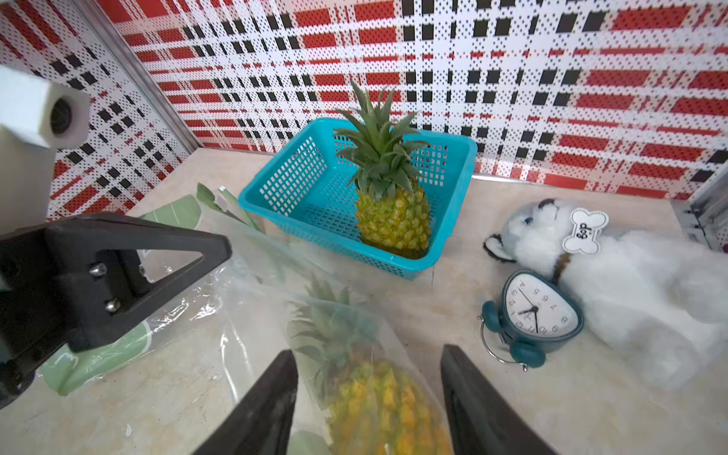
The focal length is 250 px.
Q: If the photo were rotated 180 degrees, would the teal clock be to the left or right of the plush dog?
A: right
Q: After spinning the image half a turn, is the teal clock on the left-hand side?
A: yes
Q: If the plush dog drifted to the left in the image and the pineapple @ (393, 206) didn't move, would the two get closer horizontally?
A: yes
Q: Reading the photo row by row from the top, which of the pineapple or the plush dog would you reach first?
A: the pineapple
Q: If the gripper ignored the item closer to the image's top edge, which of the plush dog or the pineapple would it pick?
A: the plush dog
